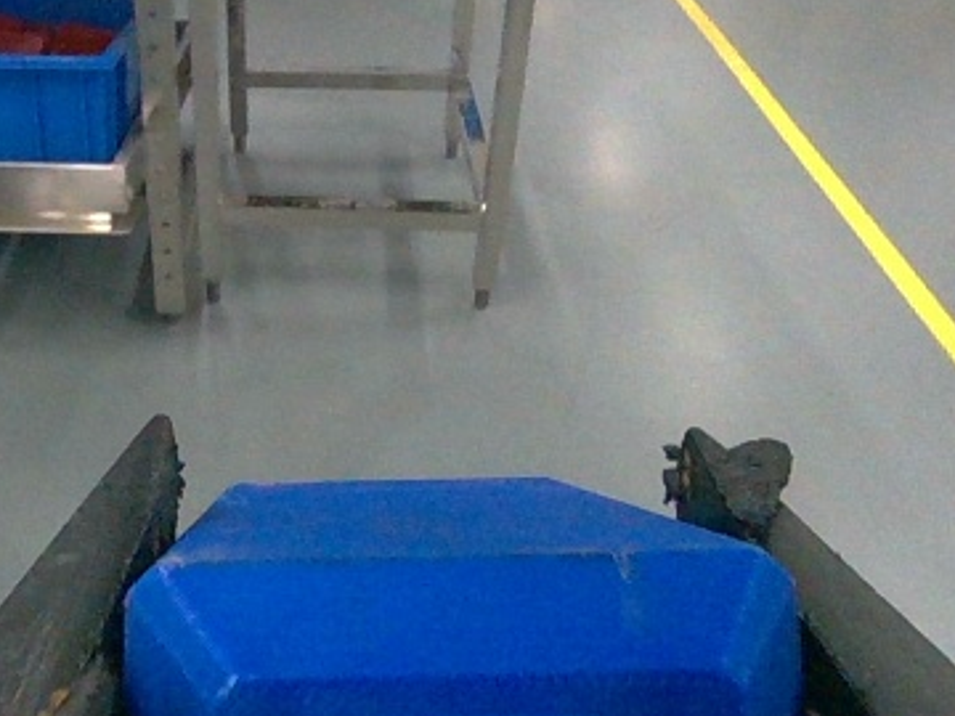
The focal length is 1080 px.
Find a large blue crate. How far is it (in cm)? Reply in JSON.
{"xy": [362, 656], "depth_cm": 6.3}
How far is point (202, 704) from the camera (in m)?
0.061
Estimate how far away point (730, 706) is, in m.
0.062
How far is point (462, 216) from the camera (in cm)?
180.6
